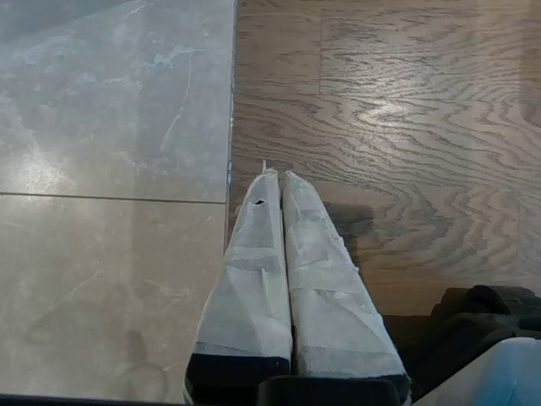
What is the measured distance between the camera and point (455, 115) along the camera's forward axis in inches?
24.17

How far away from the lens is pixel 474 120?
61.5 centimetres

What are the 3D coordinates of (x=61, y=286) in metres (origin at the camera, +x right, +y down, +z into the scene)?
(-0.320, 0.128, 0.585)

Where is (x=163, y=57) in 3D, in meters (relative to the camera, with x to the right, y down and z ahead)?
(-0.163, -0.222, 0.596)

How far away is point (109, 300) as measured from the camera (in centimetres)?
58.7

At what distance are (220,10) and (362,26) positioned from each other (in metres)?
0.216

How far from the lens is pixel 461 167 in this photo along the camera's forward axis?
61.5 cm

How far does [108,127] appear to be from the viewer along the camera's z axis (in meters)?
0.589

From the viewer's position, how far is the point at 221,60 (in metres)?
0.600

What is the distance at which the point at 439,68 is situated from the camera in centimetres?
61.2

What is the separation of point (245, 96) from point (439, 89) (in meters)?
0.292

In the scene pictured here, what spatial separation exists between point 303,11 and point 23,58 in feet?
1.427

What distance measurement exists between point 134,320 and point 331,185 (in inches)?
14.29

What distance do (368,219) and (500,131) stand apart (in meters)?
0.236

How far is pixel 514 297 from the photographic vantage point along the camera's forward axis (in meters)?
0.512

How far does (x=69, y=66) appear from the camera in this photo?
58.8 centimetres

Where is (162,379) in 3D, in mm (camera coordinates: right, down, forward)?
(-166, 271, 596)

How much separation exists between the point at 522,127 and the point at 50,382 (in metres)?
0.819
